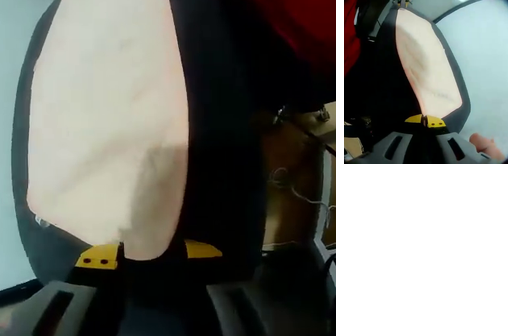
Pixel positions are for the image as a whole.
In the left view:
The depth of pixel (x=55, y=142) is 200 millimetres.
The distance of pixel (x=23, y=269) from pixel (x=76, y=85) is about 723 millimetres.
In this image, the depth of pixel (x=35, y=151) is roughly 234 millimetres.
The range offset of pixel (x=48, y=239) beyond pixel (x=108, y=89) is 103 millimetres.
Of pixel (x=23, y=269) and pixel (x=76, y=85), nearest the camera position is pixel (x=76, y=85).
The distance from the camera to pixel (x=26, y=175) comes out to 299 millimetres.
Between pixel (x=55, y=142) and pixel (x=108, y=89), the distance is 119 millimetres.
Between pixel (x=26, y=175) and pixel (x=48, y=239), the distance is 165 millimetres.
